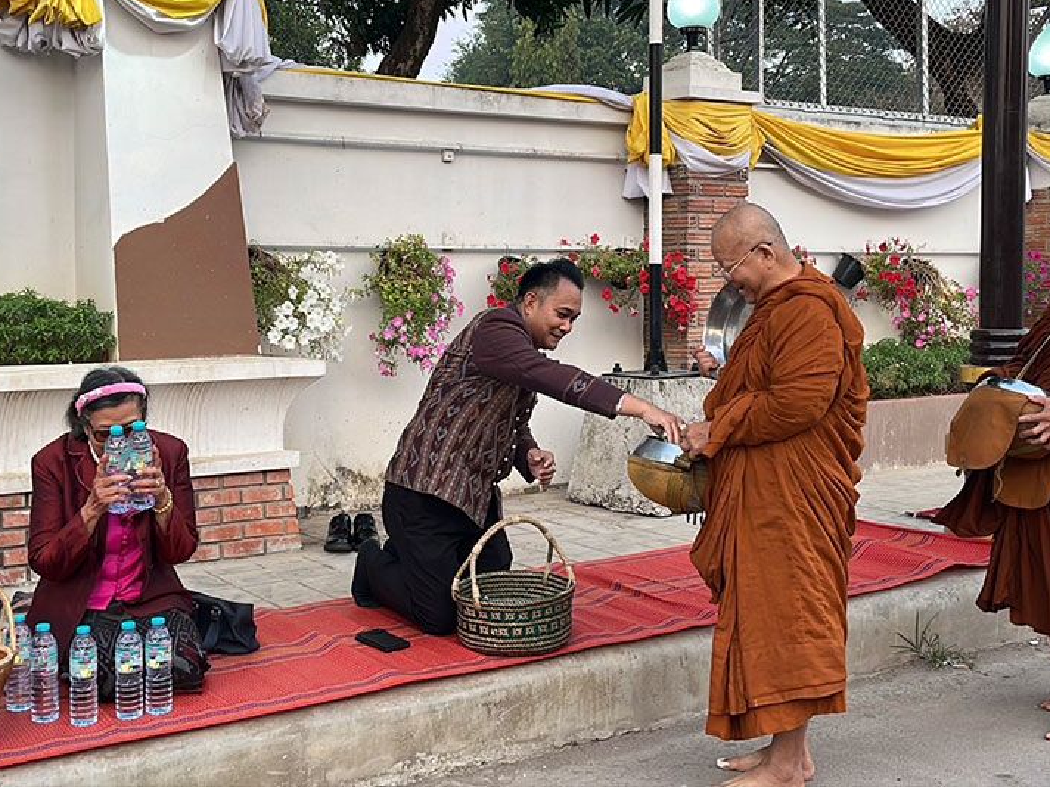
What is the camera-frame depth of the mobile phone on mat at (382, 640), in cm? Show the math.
Opposite edges: (360, 631), (406, 650)
Physical span across the line of sight: about 18.2 cm
Apparent span = sqrt((406 - 360)^2 + (650 - 631)^2) = 50 px
Focal length: about 1260 px
Depth = focal length * physical span / apparent span = 1260 * 18.2 / 50 = 458.6 cm
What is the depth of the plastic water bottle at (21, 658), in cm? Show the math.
Opposite edges: (20, 613), (18, 713)
Physical span across the line of sight: about 31.1 cm
Apparent span = sqrt((20 - 18)^2 + (713 - 613)^2) = 100 px
Depth = focal length * physical span / apparent span = 1260 * 31.1 / 100 = 391.9 cm
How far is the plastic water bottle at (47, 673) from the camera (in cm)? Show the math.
Opposite edges: (46, 623), (45, 724)
Physical span across the line of sight: about 30.5 cm
Apparent span = sqrt((46 - 45)^2 + (724 - 623)^2) = 101 px
Depth = focal length * physical span / apparent span = 1260 * 30.5 / 101 = 380.5 cm
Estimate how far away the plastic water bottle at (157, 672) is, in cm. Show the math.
Opposite edges: (159, 615), (158, 715)
Physical span across the line of sight: about 30.7 cm
Apparent span = sqrt((159 - 158)^2 + (715 - 615)^2) = 100 px
Depth = focal length * physical span / apparent span = 1260 * 30.7 / 100 = 386.8 cm
